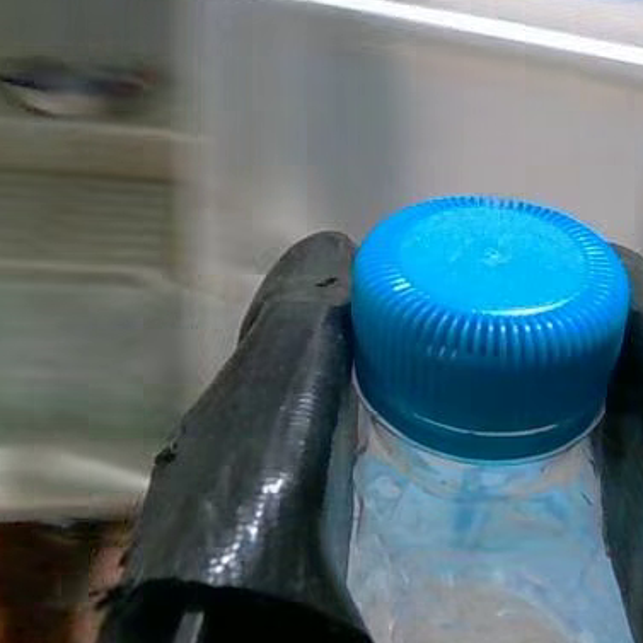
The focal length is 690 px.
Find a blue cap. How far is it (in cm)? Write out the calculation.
Location: (488, 301)
Endpoints: (353, 329), (625, 329)
Size in the image = 625 - 353 = 272 px
Physical size ≈ 2.8 cm
Distance = focal length · physical size / size in the image = 690 · 2.8 / 272 = 7.1 cm
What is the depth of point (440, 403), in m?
0.07
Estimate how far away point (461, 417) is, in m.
0.07
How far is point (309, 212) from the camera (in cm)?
51.2
